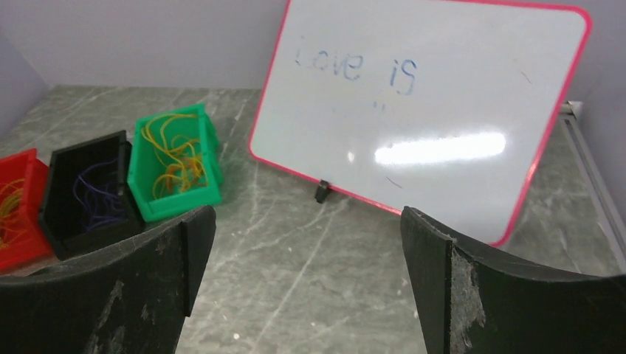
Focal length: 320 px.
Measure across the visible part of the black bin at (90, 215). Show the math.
Actual size ~ 12.5 cm
Edge pixels: (39, 211), (127, 184)
Size in pixels = sqrt((127 - 39)**2 + (211 - 184)**2) = 92 px
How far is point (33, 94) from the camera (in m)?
0.75
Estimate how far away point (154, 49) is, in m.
0.66
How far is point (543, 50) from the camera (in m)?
0.37
